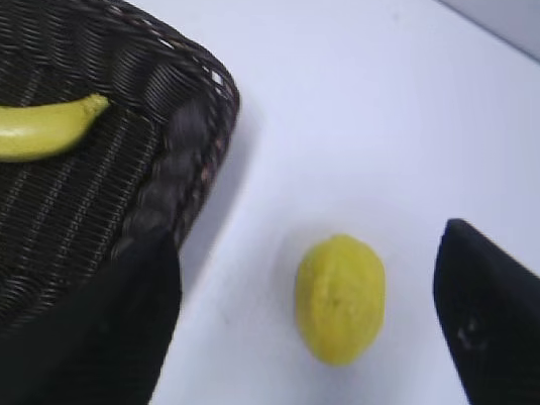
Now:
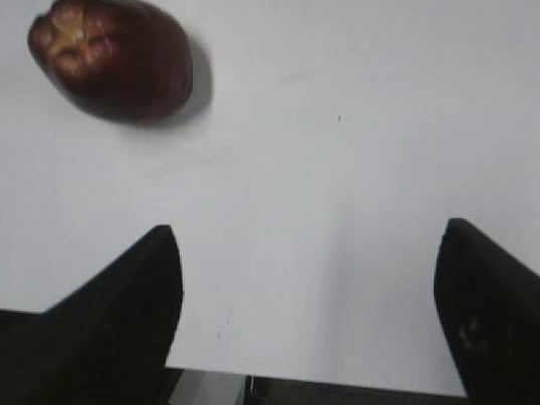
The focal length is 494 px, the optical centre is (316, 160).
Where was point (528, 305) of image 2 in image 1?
on the gripper
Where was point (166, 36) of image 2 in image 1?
out of view
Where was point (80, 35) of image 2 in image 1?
out of view
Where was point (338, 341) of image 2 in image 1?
out of view
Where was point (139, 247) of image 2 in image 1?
on the gripper
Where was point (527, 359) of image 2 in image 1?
on the gripper
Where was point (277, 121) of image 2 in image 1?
out of view
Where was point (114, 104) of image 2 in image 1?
out of view
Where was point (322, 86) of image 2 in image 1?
out of view
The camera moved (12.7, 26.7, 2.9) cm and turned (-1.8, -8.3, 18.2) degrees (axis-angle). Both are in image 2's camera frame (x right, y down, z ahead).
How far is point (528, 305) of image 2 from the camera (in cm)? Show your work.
In image 1: it moves with the camera, so can't triangulate
Depth ≈ 8.2 cm
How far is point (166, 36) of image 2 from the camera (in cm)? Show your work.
In image 1: out of view, so can't triangulate
Depth ≈ 27.3 cm
